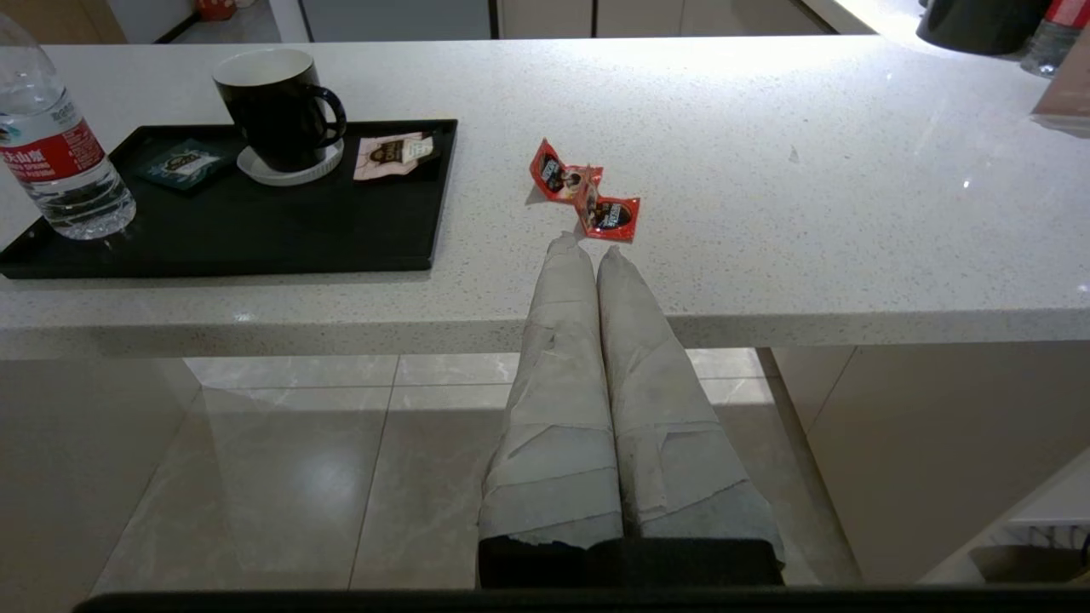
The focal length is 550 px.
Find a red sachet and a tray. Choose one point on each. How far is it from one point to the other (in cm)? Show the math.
Red sachet: at (607, 214), depth ≈ 49.1 cm
Tray: at (335, 224), depth ≈ 49.1 cm
Gap across the image ≈ 24.3 cm
Depth gap = 49.1 − 49.1 = 0.0 cm
Straight-line distance = √(gap across the image² + depth gap²) = √(24.3² + 0.0²) = 24.3 cm
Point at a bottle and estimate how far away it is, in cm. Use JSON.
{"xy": [62, 169], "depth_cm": 44.3}
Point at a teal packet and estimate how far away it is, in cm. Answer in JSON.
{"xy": [191, 160], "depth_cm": 56.1}
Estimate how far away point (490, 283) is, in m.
0.43
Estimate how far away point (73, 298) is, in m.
0.43
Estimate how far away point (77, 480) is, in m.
1.11
